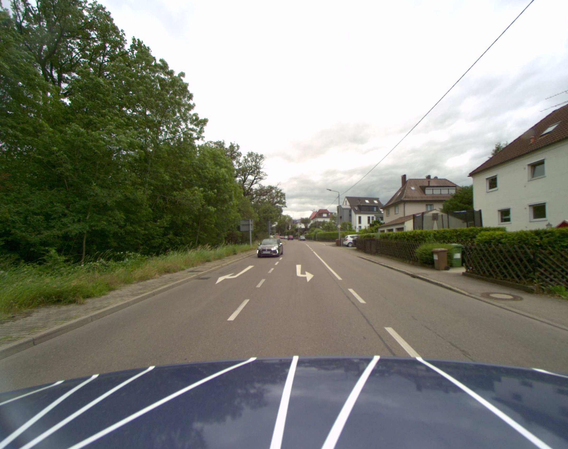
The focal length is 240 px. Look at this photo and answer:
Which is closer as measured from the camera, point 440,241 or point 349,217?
point 440,241

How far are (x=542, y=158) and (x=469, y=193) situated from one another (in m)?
10.7

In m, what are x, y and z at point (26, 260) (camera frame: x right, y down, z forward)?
(-11.96, 1.72, 11.78)

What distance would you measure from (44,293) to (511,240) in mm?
12090

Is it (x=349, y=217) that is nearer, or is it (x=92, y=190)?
(x=92, y=190)

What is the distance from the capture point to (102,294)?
265 inches

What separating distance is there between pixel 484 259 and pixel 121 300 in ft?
36.4

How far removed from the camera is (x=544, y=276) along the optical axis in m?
5.82

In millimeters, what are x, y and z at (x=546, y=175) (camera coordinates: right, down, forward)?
(16895, -3147, 14708)

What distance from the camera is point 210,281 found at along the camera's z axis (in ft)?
31.3

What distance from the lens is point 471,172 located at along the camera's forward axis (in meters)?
21.2

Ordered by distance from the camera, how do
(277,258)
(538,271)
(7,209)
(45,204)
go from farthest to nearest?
(277,258)
(45,204)
(7,209)
(538,271)

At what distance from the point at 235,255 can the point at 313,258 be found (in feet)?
23.2

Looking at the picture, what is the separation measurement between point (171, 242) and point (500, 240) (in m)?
19.6

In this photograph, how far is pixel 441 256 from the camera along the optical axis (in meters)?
9.55

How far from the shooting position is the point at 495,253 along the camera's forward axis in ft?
22.5

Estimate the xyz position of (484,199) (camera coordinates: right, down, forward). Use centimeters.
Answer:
(1733, -210, 1986)

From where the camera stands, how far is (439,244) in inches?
442

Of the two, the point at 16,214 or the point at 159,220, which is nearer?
the point at 16,214

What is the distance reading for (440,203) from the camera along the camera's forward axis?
35422 mm

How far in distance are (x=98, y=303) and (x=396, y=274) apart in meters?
10.6

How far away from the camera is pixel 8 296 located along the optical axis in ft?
16.7

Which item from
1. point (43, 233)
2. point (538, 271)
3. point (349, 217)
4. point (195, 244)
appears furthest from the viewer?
point (349, 217)
